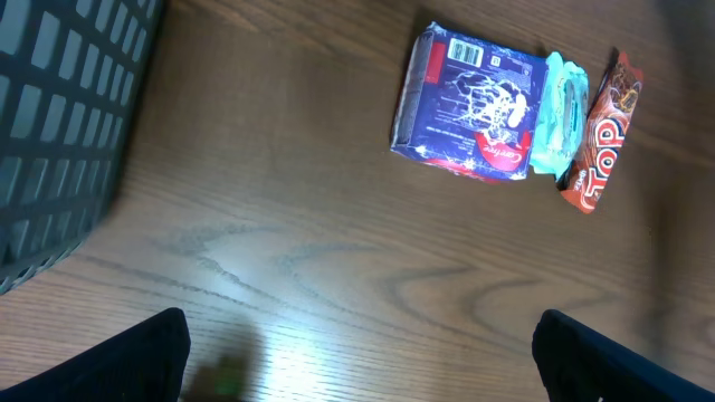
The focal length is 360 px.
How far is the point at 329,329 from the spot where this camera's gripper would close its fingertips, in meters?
0.306

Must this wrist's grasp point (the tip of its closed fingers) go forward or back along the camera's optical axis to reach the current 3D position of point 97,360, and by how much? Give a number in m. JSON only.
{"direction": "back", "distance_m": 0.027}

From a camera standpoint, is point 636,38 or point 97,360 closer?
point 97,360

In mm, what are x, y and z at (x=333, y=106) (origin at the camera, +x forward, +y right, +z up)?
(367, -27, 96)

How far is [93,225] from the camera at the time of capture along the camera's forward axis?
30.1 centimetres

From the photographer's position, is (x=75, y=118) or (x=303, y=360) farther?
(x=303, y=360)

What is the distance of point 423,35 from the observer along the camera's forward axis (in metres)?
0.341

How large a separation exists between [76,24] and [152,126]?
0.153m

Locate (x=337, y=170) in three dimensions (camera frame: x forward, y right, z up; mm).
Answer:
(373, -23, 32)

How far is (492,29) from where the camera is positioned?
391 mm

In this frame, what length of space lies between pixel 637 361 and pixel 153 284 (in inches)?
14.96

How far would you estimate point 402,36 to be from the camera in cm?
37.5

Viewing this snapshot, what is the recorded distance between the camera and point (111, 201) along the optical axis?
33.6cm

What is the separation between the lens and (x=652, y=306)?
45.5 cm

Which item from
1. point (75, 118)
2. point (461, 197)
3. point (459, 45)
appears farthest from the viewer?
point (461, 197)

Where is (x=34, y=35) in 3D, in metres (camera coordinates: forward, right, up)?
(0.166, -0.151, 0.077)

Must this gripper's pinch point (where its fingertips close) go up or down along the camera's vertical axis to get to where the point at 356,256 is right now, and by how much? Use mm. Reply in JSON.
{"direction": "down", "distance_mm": 23}

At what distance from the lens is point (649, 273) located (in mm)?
451

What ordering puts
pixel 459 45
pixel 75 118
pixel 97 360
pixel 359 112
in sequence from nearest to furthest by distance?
pixel 97 360 < pixel 75 118 < pixel 459 45 < pixel 359 112

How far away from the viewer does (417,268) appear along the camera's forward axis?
0.395 meters

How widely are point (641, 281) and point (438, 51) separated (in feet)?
1.273

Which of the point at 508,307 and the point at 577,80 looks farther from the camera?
the point at 508,307

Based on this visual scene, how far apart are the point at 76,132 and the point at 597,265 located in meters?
0.524

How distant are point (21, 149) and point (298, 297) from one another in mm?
255

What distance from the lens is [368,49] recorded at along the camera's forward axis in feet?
1.212

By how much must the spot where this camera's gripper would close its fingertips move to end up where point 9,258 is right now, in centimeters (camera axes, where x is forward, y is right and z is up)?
(10.0, -19.0, 0.3)

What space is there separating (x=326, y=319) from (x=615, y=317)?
35.8 cm
